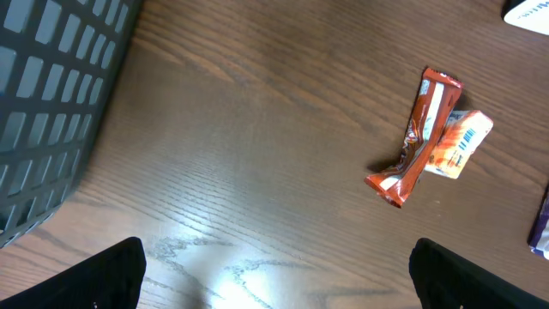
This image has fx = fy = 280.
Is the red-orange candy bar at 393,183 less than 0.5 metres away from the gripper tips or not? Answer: Yes
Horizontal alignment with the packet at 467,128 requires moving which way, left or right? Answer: The packet at 467,128 is positioned to the gripper's right.
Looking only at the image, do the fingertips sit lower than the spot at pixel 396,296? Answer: No.
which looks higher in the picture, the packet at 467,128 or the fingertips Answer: In the picture, the packet at 467,128 appears higher than the fingertips.
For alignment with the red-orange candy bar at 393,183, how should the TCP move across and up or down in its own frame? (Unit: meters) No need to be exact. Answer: To center the red-orange candy bar at 393,183 on the tool axis, the gripper moves 0.13 metres right and 0.09 metres down.
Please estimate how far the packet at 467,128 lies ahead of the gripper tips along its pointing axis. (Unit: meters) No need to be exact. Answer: The gripper's remaining advance to be level with the packet at 467,128 is 0.21 metres.
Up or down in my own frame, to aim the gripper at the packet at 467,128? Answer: To aim directly at the packet at 467,128, the end effector must shift, in its own frame, down.
